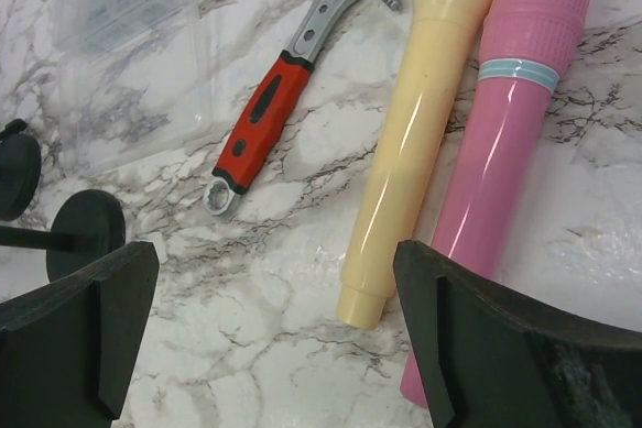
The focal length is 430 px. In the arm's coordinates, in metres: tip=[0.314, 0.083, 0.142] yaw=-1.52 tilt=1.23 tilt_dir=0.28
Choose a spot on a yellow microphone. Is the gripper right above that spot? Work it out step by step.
Yellow microphone: at (422, 94)
Where the gripper would land: (385, 275)
Gap right in the image ≈ 0.033 m
Gap up in the image ≈ 0.092 m
Image right, in the arm's axes = (cos(yaw), sin(yaw)) = (cos(-1.52), sin(-1.52)) = (0.051, -0.999)
Image up, in the arm's axes = (-sin(yaw), cos(yaw)) = (0.999, 0.051)
Move = gap right × image right + gap up × image up = 0.033 × (0.051, -0.999) + 0.092 × (0.999, 0.051) = (0.094, -0.028) m
New position = tip + move = (0.314, 0.083) + (0.094, -0.028) = (0.408, 0.055) m
Length of the move = √(0.094² + (-0.028)²) = 0.098 m
Lined up (within 0.02 m)? 0.098 ≥ 0.02, so no
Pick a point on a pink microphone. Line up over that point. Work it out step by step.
Pink microphone: at (499, 149)
Where the gripper would land: (385, 275)
Gap right in the image ≈ 0.066 m
Gap up in the image ≈ 0.054 m
Image right, in the arm's axes = (cos(yaw), sin(yaw)) = (cos(-1.52), sin(-1.52)) = (0.051, -0.999)
Image up, in the arm's axes = (-sin(yaw), cos(yaw)) = (0.999, 0.051)
Move = gap right × image right + gap up × image up = 0.066 × (0.051, -0.999) + 0.054 × (0.999, 0.051) = (0.057, -0.063) m
New position = tip + move = (0.314, 0.083) + (0.057, -0.063) = (0.371, 0.020) m
Length of the move = √(0.057² + (-0.063)²) = 0.085 m
Lined up before moving (within 0.02 m)? 0.085 ≥ 0.02, so no
